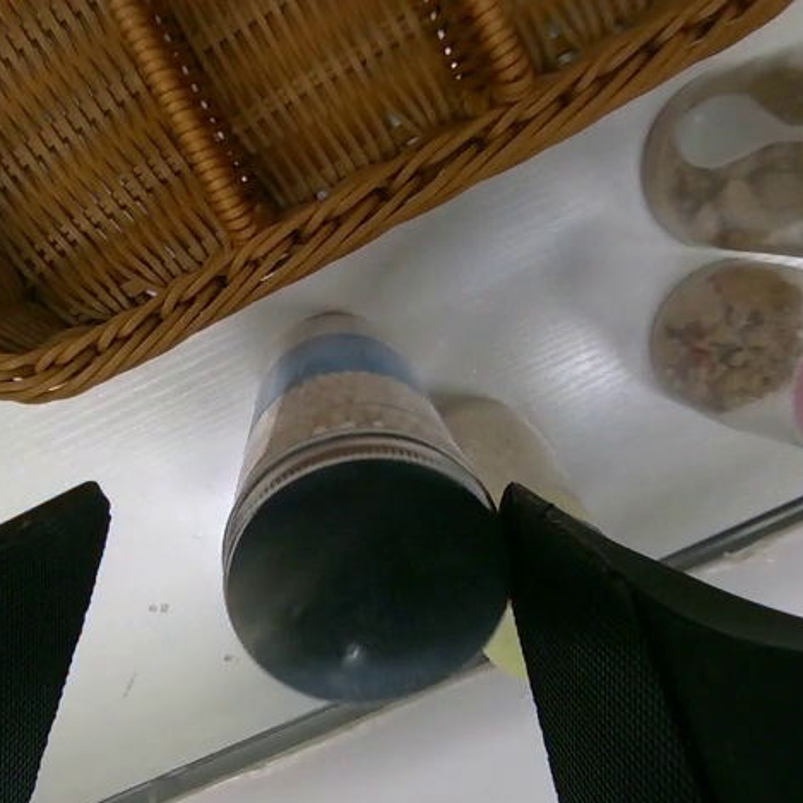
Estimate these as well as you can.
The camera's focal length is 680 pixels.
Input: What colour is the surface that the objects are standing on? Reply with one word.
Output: White
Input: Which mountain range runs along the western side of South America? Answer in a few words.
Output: The Andes
Input: Quick check: fingertips to the wicker tray near (36, 204), along the approach axis, how far (inches)?
Output: Roughly 5.1 inches.
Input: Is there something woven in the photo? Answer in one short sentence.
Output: Yes, there is a brown woven basket.
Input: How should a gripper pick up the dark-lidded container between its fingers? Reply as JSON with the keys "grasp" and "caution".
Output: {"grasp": "close the fingers evenly on opposite sides of the container, then lift straight up", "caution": "avoid knocking the item right beside it"}
Input: From fingertips to the spot near (360, 547), what's the distance (inches)?
Output: Close to 1.1 inches.
Input: Sideways, where's the wicker tray near (36, 204) compared to the fingertips (inches)?
Output: About 3.9 inches left.
